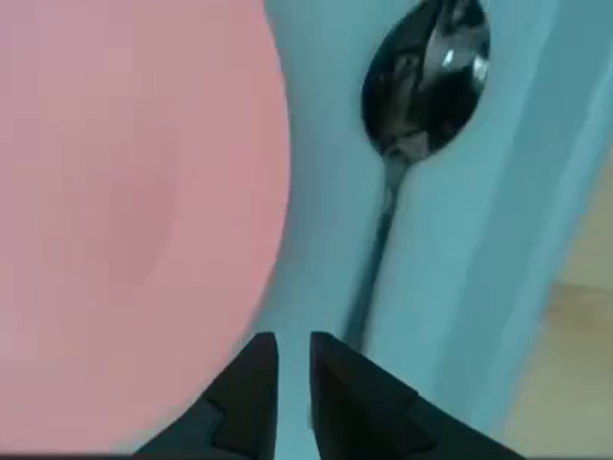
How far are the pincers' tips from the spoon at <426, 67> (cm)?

Straight-line range from the fingertips to the spoon at <426, 67>: 10.2 cm.

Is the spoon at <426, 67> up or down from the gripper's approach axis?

To aim directly at the spoon at <426, 67>, the end effector must shift, in its own frame, up.

